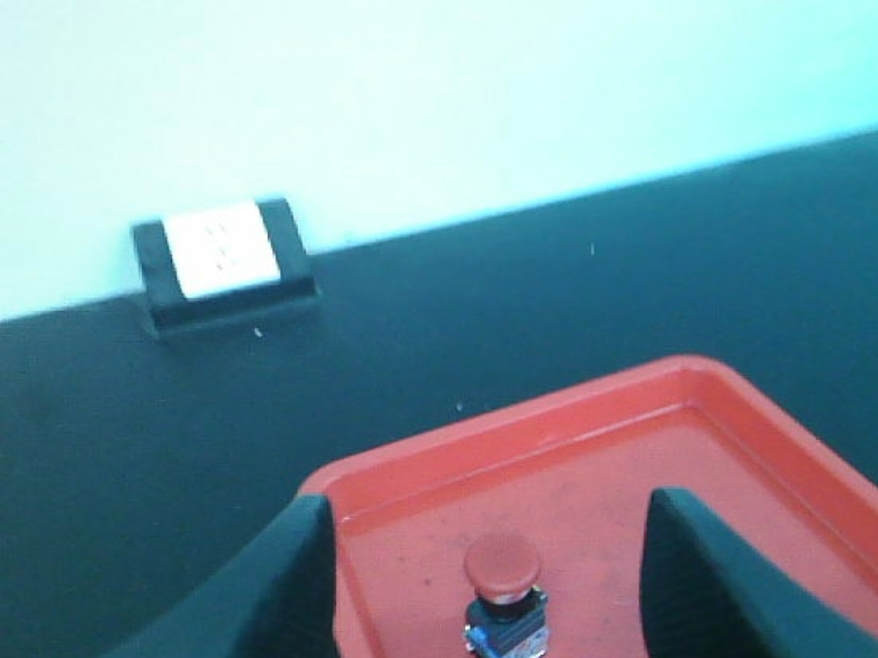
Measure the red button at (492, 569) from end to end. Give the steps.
Actual span ≈ 3.7 cm
Endpoints: (464, 569), (539, 569)
Apparent span = 539 - 464 = 75 px
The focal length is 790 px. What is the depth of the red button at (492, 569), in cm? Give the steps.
Depth = focal length · actual span / apparent span = 790 · 3.7 / 75 = 39.0 cm
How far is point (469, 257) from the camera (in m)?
0.82
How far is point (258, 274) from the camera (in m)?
0.73
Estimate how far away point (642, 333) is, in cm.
69.0
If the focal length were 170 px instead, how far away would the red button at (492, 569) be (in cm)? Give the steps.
Depth = focal length · actual span / apparent span = 170 · 3.7 / 75 = 8.4 cm
